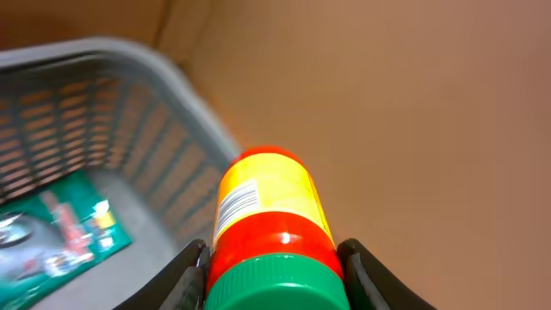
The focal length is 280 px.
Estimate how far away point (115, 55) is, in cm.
29.5
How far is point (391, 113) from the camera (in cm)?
49.7
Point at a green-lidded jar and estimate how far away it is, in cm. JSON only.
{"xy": [276, 281], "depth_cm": 6.6}
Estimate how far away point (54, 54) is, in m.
0.254
